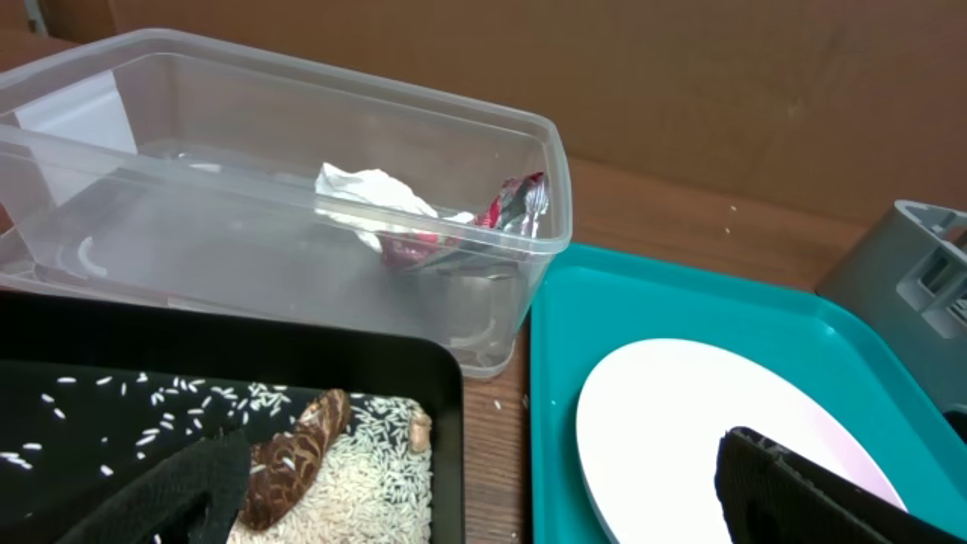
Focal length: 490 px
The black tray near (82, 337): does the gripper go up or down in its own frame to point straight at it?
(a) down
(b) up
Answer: (a)
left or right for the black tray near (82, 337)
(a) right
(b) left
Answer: (b)
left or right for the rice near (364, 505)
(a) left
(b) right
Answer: (a)
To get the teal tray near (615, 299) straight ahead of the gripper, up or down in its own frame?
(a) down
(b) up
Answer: (a)
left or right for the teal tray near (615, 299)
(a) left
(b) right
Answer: (b)
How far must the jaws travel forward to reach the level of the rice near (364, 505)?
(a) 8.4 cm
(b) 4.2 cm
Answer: (a)
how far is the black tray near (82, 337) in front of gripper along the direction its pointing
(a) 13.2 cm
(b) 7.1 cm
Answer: (a)
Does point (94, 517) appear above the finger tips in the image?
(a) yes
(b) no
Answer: (b)
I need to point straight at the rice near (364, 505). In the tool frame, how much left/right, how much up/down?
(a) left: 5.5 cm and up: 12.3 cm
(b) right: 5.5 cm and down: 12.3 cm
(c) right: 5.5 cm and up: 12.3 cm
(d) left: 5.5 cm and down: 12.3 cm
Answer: (d)
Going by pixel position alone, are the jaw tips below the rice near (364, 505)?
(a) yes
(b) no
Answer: (b)
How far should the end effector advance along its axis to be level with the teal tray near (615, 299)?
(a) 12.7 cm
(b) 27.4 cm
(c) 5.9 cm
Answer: (b)
